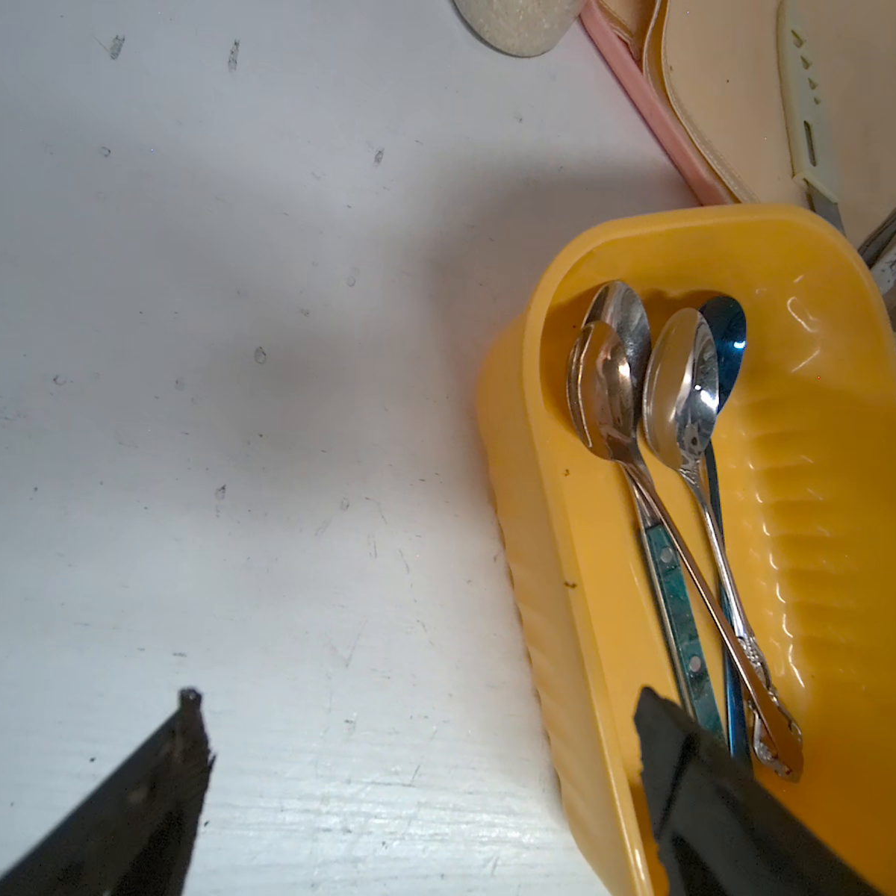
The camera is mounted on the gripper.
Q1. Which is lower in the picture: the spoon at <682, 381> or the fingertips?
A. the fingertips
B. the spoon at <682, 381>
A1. A

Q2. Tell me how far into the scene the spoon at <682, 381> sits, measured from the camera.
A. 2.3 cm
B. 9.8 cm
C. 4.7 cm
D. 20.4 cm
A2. D

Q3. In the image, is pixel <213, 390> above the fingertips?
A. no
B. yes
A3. B

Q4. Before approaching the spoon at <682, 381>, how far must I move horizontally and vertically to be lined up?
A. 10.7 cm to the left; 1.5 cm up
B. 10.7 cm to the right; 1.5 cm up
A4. B

